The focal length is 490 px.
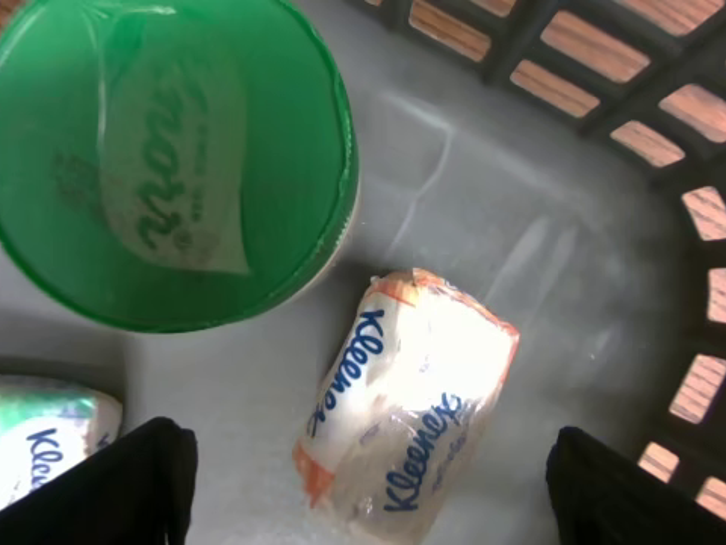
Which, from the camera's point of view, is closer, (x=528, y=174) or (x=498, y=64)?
(x=498, y=64)

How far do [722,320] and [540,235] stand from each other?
2.27 inches

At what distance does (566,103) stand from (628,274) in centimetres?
6.2

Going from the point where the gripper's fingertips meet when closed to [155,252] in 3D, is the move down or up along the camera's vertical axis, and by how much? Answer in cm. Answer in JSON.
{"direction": "up", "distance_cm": 3.8}

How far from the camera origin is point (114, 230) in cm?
8.6

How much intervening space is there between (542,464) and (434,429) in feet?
0.312

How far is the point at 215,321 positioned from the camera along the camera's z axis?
3.43 inches

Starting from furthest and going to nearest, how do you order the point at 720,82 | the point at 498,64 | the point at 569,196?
1. the point at 569,196
2. the point at 498,64
3. the point at 720,82

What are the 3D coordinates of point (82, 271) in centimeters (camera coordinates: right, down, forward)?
(-4.9, 0.0, 8.6)

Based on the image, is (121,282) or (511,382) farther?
(511,382)

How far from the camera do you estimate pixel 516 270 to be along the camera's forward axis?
0.167 metres

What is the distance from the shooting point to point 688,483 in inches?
5.13

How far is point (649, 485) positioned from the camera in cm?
6.8

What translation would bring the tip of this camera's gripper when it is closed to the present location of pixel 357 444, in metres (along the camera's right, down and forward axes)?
(-0.001, -0.001, -0.002)

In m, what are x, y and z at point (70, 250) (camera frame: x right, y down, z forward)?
(-0.051, -0.004, 0.085)

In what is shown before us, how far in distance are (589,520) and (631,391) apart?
96 millimetres

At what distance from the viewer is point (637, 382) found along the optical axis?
0.161 m

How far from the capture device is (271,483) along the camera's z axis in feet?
0.552

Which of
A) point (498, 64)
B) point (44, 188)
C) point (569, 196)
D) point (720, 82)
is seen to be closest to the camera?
point (44, 188)

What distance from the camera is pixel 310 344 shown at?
168mm

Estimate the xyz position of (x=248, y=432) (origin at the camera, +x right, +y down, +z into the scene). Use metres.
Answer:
(-0.039, 0.055, 0.168)

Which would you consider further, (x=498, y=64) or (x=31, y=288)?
(x=31, y=288)

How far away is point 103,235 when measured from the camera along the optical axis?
0.086 metres

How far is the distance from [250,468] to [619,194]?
0.505ft

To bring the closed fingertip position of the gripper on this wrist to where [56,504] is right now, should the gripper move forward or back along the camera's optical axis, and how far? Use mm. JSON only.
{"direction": "back", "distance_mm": 34}

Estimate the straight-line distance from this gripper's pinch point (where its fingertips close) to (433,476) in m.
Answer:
0.015

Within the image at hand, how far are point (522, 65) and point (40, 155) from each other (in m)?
0.120
